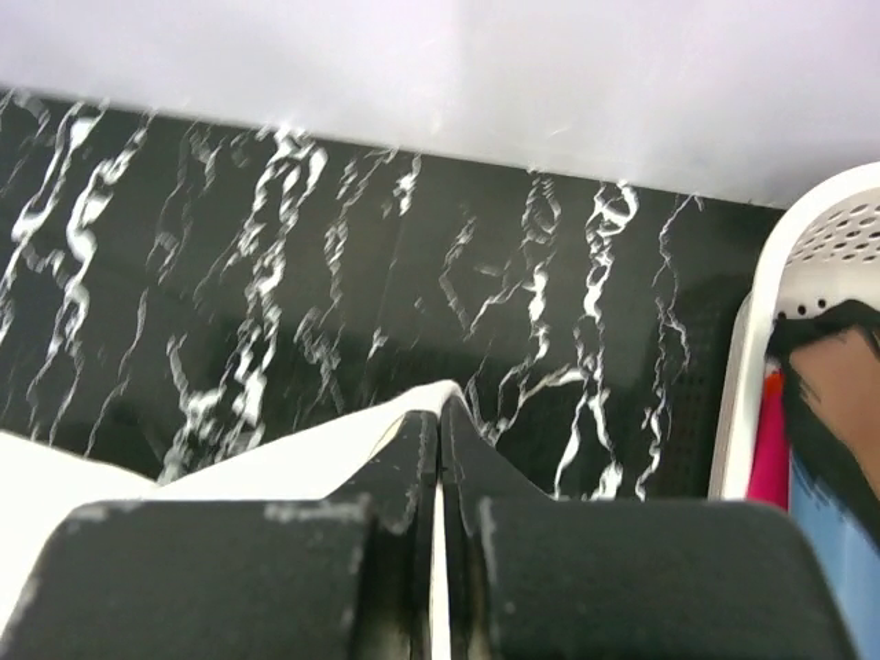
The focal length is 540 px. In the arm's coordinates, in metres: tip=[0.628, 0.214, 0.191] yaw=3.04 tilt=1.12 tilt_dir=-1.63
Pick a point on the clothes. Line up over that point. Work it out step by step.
Clothes: at (825, 399)
Going straight down, the gripper lands at: (470, 441)
Error right in the image ≈ 0.127 m
Error up in the image ≈ 0.004 m
Image right, in the arm's axes = (cos(yaw), sin(yaw)) = (cos(3.04), sin(3.04)) = (-0.995, 0.101)
Image up, in the arm's axes = (-sin(yaw), cos(yaw)) = (-0.101, -0.995)
Move = error right * image right + error up * image up = 0.127 * (-0.995, 0.101) + 0.004 * (-0.101, -0.995) = (-0.127, 0.009) m
New position = tip + move = (0.628, 0.214) + (-0.127, 0.009) = (0.501, 0.223) m
Distance to move = sqrt((-0.127)^2 + 0.009^2) = 0.127 m
Lined up before the move (within 0.02 m)? 0.127 >= 0.02, so no
